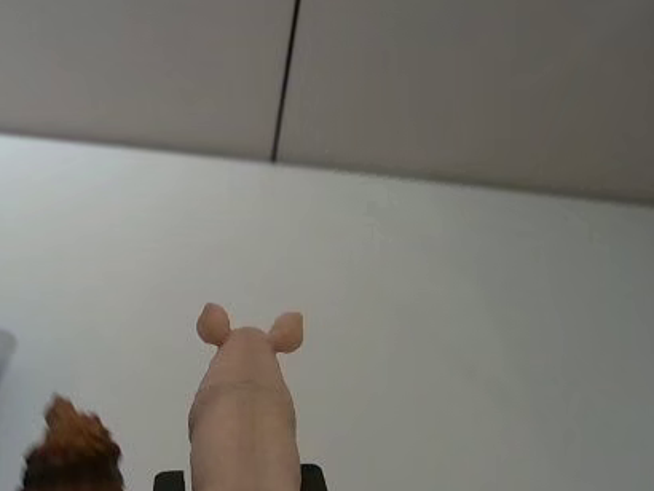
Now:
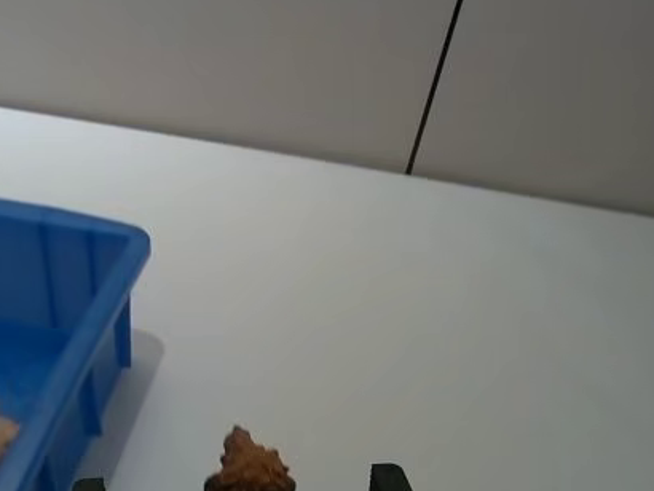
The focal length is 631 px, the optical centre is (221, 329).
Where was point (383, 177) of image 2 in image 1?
[243, 166]
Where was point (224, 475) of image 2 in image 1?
[43, 446]
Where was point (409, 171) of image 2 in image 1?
[273, 157]
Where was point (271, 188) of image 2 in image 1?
[134, 182]
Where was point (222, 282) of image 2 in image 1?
[80, 274]
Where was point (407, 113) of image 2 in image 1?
[263, 102]
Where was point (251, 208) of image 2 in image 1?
[112, 201]
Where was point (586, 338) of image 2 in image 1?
[438, 300]
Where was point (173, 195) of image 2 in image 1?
[31, 194]
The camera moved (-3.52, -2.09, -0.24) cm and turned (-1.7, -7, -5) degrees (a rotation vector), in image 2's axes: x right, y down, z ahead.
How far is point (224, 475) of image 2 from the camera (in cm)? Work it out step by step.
Same point in image 1: (43, 446)
Lens distortion: small
With the camera's turn undone = (43, 446) rotated by (1.7, 7, 5) degrees = (116, 412)
Parallax in x = 116 − 224 = -108 px
Pixels from centre = 116 − 221 = -105 px
Depth = (focal length × move right − pixels from centre × move ahead) / parallax = (631 × (-3.52) − (-105) × (-0.24)) / (-108) = (-2221.12 − 25.2) / (-108) = -2246.32 / (-108) = 20.8 cm
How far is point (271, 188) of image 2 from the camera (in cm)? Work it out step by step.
Same point in image 1: (134, 182)
Lens distortion: small
With the camera's turn undone = (134, 182) rotated by (1.7, 7, 5) degrees = (225, 160)
Parallax in x = 225 − 271 = -46 px
Pixels from centre = 225 − 221 = 4 px
Depth = (focal length × move right − pixels from centre × move ahead) / parallax = (631 × (-3.52) − 4 × (-0.24)) / (-46) = (-2221.12 − (-0.96)) / (-46) = -2220.16 / (-46) = 48.3 cm
